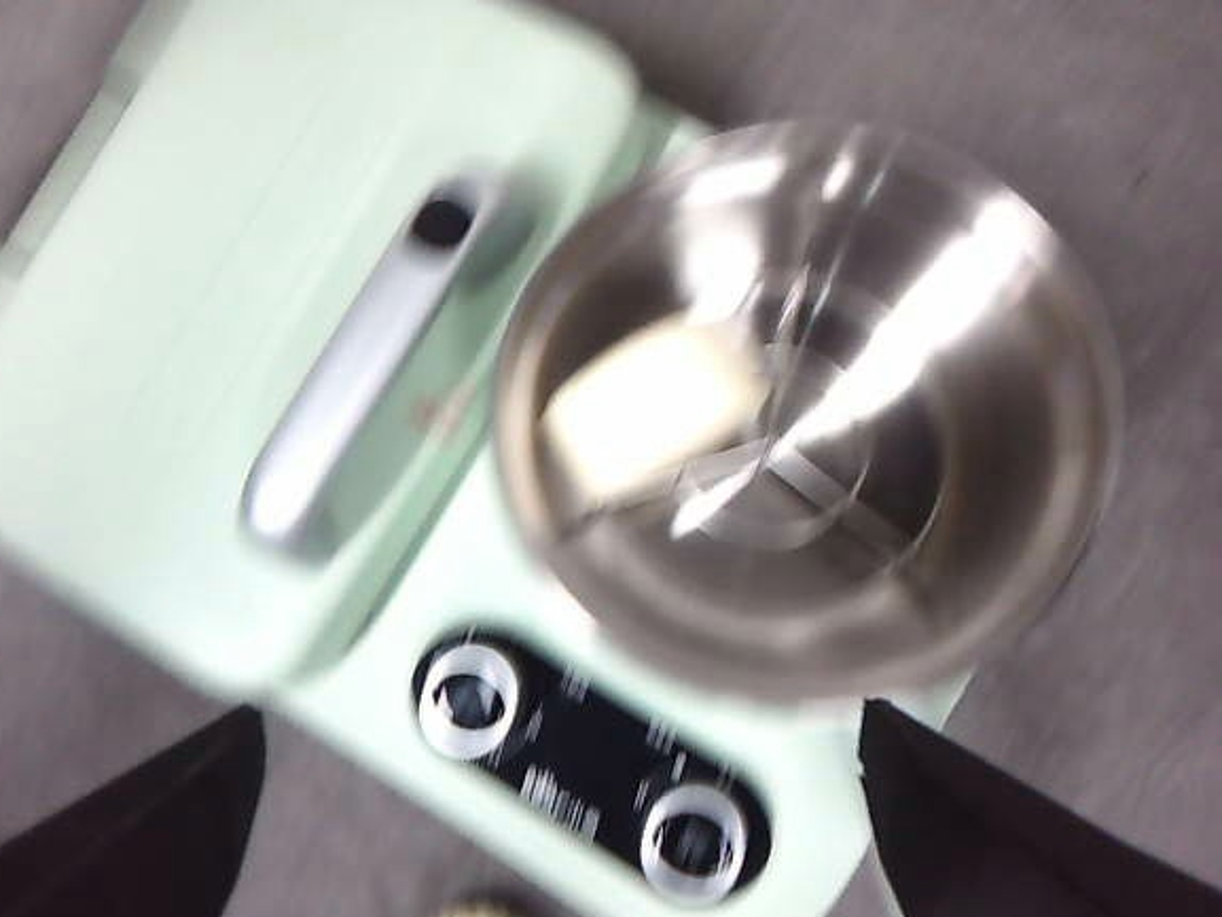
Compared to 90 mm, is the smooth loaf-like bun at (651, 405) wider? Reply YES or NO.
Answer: NO
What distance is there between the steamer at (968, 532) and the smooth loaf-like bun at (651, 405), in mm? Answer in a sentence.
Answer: That's roughly 90 mm.
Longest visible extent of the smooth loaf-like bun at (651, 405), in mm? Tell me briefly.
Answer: close to 62 mm
